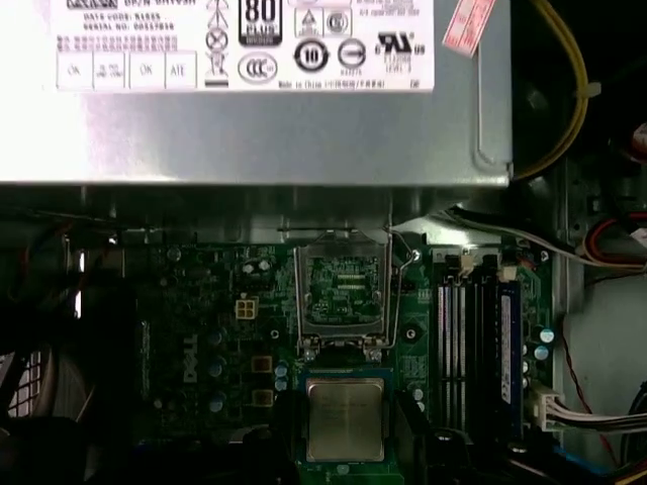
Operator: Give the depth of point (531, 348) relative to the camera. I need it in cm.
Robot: Depth: 21.9 centimetres.
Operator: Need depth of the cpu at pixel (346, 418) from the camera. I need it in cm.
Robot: Maybe 15.2 centimetres.
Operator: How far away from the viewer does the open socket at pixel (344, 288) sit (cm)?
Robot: It's roughly 22.3 centimetres from the lens.
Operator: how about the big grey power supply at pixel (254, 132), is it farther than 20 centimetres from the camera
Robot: nope
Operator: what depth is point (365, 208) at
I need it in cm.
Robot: That's 12.3 centimetres.
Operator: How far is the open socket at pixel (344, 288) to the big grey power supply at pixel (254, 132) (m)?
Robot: Approximately 0.151 metres.
